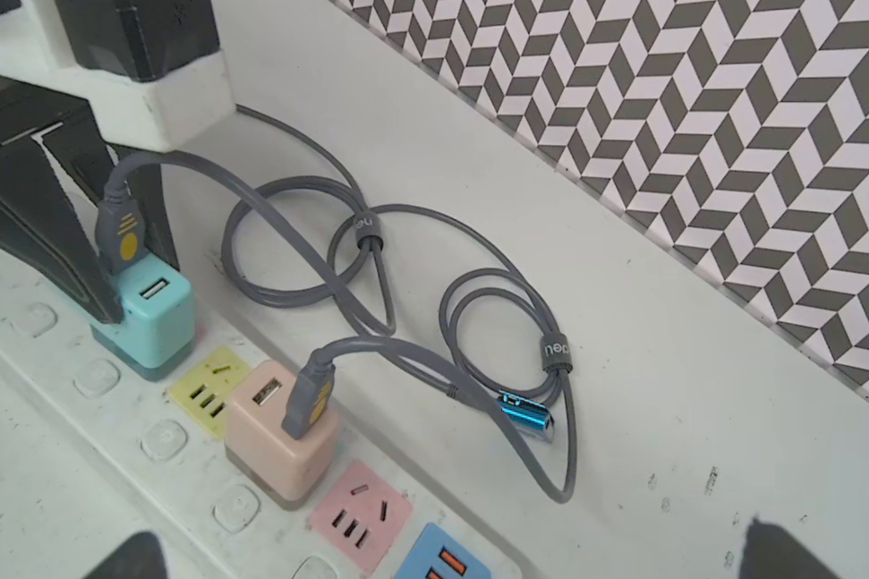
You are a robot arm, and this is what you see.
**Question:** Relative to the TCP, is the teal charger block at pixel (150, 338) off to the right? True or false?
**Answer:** False.

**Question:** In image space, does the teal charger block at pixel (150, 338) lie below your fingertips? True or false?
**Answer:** False.

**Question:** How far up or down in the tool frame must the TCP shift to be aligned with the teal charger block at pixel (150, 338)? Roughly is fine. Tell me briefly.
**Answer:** The gripper should go 3 in down.

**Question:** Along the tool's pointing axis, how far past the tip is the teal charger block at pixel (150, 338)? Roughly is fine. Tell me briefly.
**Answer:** 6 in more.

